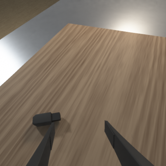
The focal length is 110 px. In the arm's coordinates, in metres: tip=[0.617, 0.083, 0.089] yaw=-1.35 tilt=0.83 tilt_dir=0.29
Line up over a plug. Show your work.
Plug: at (45, 119)
Where the gripper would land if lowered straight down: (80, 133)
Error right in the picture ≈ -0.059 m
Error up in the picture ≈ 0.023 m
Picture right, in the arm's axes = (cos(yaw), sin(yaw)) = (cos(-1.35), sin(-1.35)) = (0.219, -0.976)
Picture up, in the arm's axes = (-sin(yaw), cos(yaw)) = (0.976, 0.219)
Move = error right · picture right + error up · picture up = -0.059 · (0.219, -0.976) + 0.023 · (0.976, 0.219) = (0.010, 0.063) m
New position = tip + move = (0.617, 0.083) + (0.010, 0.063) = (0.627, 0.146) m
Length of the move = √(0.010² + 0.063²) = 0.064 m
Lined up before the move (within 0.02 m)? 0.064 ≥ 0.02, so no
